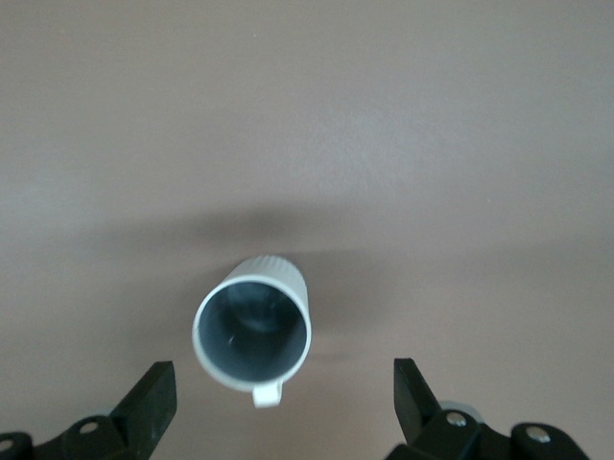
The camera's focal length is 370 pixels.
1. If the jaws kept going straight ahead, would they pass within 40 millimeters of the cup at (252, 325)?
no
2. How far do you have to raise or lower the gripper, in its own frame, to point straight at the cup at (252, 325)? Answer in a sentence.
The gripper's vertical error to the cup at (252, 325), expressed in its own frame, is 0.051 meters down.
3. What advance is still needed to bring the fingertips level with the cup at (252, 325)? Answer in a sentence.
The remaining forward travel before the fingers are even with the cup at (252, 325) is 0.184 meters.
